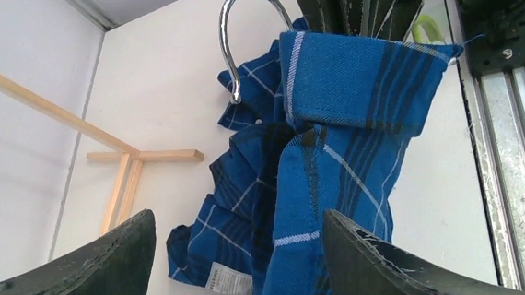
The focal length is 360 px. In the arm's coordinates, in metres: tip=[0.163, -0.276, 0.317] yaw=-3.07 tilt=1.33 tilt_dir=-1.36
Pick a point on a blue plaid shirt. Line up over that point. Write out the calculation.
Blue plaid shirt: at (329, 114)
Going straight down, the gripper lands at: (376, 288)
Offset right in the picture: about 0.038 m (as if seen from straight overhead; perspective puts the point's pixel left of the landing spot)
Offset up in the picture: about 0.050 m
Picture right, in the arm's axes = (cos(yaw), sin(yaw)) = (cos(-3.07), sin(-3.07)) = (-0.997, -0.072)
Picture up, in the arm's axes = (-sin(yaw), cos(yaw)) = (0.072, -0.997)
Move = offset right * picture right + offset up * picture up = 0.038 * (-0.997, -0.072) + 0.050 * (0.072, -0.997) = (-0.034, -0.053) m
Goal = tip + move = (0.163, -0.276) + (-0.034, -0.053) = (0.129, -0.329) m
Distance to move = sqrt((-0.034)^2 + (-0.053)^2) = 0.063 m
Lined up to begin with (within 0.02 m)? 0.063 >= 0.02, so no
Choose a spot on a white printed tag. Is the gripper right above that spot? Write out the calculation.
White printed tag: at (227, 280)
Going straight down, the gripper lands at: (376, 288)
Offset right in the picture: about -0.162 m
Offset up in the picture: about 0.016 m
Picture right, in the arm's axes = (cos(yaw), sin(yaw)) = (cos(-3.07), sin(-3.07)) = (-0.997, -0.072)
Picture up, in the arm's axes = (-sin(yaw), cos(yaw)) = (0.072, -0.997)
Move = offset right * picture right + offset up * picture up = -0.162 * (-0.997, -0.072) + 0.016 * (0.072, -0.997) = (0.163, -0.004) m
Goal = tip + move = (0.163, -0.276) + (0.163, -0.004) = (0.326, -0.280) m
Distance to move = sqrt(0.163^2 + (-0.004)^2) = 0.163 m
Lined up (within 0.02 m)? 0.163 >= 0.02, so no
